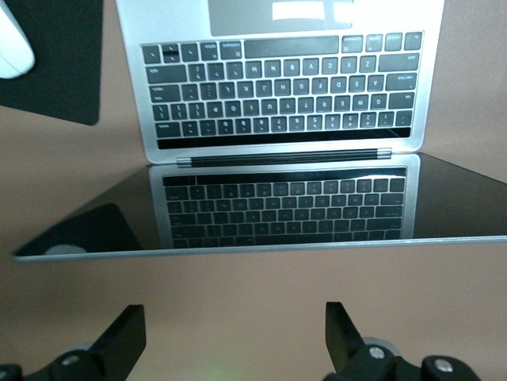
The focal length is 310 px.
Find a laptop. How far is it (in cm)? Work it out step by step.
Pixel: (243, 82)
Endpoints: (132, 83), (430, 83)
Apparent span = 430 − 132 = 298 px
True span ≈ 30.1 cm
Distance from the camera = focal length × true span ÷ apparent span = 310 × 30.1 ÷ 298 = 31.3 cm
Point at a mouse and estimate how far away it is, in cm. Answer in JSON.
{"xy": [17, 53], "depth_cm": 28.8}
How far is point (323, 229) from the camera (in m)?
0.20
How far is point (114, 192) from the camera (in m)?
0.28
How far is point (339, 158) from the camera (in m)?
0.34
